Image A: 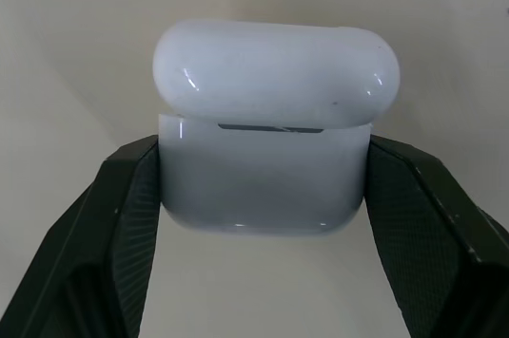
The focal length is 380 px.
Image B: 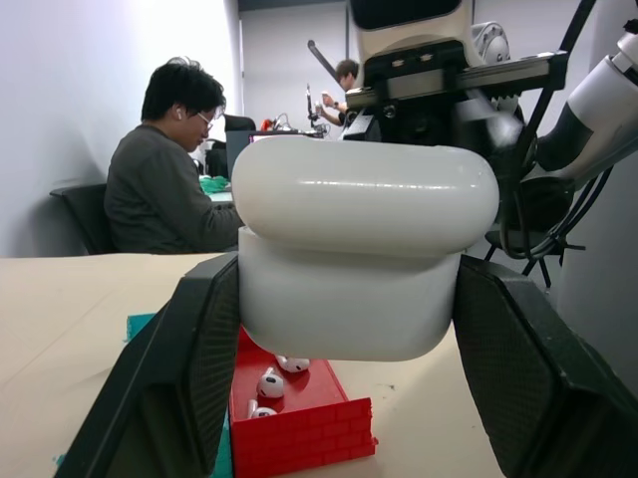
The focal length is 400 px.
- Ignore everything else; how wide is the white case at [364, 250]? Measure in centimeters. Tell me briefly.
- 5.1 cm, roughly.
